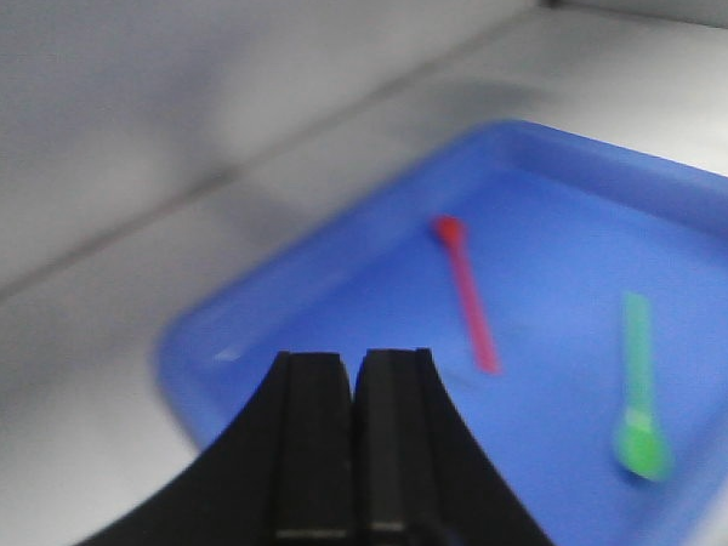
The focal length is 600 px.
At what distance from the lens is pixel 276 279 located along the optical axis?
384mm

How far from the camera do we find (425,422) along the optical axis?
91 mm

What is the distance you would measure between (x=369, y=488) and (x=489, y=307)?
0.292 meters

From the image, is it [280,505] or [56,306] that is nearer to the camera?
[280,505]

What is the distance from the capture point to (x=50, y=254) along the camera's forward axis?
1.595 feet

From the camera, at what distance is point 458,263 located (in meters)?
0.396

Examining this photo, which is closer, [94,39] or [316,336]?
[316,336]

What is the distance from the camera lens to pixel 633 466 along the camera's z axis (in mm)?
268

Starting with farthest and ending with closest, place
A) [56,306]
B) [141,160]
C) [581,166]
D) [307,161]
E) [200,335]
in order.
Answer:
1. [307,161]
2. [141,160]
3. [56,306]
4. [581,166]
5. [200,335]

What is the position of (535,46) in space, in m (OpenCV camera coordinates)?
(0.184, -0.243, 0.637)

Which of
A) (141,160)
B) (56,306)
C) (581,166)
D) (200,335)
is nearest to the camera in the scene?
(200,335)

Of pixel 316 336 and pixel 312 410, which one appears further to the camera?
pixel 316 336

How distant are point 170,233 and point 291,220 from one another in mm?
108

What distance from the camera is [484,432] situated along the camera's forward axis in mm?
298

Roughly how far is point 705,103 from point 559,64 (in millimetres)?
150

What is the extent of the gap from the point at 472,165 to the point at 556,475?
0.254 m

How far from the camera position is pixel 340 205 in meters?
0.481

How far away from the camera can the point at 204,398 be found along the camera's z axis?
12.56 inches

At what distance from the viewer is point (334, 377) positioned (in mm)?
103

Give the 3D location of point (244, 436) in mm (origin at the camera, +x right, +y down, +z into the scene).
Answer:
(-17, 23, 87)

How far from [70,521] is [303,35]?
0.425 metres

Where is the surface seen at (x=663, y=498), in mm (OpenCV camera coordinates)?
(118, 89, 246)

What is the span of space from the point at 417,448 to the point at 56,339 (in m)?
0.411
